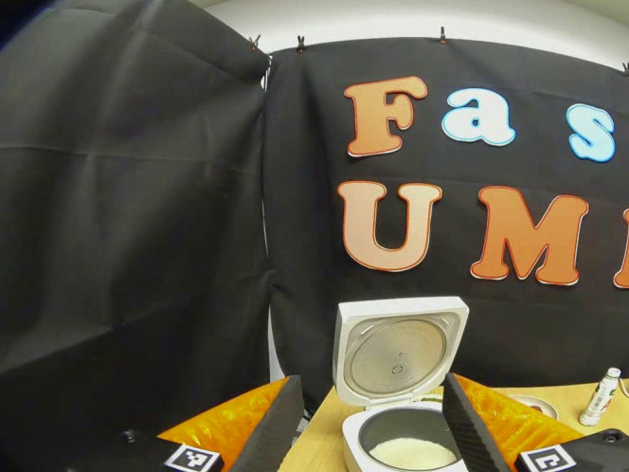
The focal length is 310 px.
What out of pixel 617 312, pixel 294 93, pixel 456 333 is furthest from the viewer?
pixel 294 93

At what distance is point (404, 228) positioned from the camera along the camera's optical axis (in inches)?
35.32

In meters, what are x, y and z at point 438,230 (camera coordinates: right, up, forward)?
(0.367, 0.021, 0.849)

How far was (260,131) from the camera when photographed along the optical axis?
1.087m

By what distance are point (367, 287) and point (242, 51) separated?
1082 millimetres

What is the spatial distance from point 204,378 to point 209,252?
424 mm

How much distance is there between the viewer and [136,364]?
57.9cm

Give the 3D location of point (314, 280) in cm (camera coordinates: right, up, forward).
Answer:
(-0.1, -17.9, 107.6)

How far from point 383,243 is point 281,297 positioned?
45.1cm

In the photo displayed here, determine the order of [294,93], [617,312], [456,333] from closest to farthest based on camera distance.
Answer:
[456,333], [617,312], [294,93]

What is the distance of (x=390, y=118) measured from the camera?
907 mm

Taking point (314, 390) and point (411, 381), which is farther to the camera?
point (314, 390)

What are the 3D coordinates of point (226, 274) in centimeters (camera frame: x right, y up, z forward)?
(-27.9, -13.2, 91.8)

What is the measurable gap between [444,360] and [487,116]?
0.820 m

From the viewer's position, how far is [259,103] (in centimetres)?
105.7

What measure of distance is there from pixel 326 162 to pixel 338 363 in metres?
0.783

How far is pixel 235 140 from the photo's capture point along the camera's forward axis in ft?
3.129

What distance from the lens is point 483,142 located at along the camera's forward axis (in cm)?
78.0

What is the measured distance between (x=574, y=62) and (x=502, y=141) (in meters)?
0.562

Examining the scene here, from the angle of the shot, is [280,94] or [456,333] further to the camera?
[280,94]

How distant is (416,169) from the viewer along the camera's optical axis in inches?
34.39

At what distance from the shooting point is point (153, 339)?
63.8 centimetres

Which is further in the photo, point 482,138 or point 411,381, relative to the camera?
point 482,138
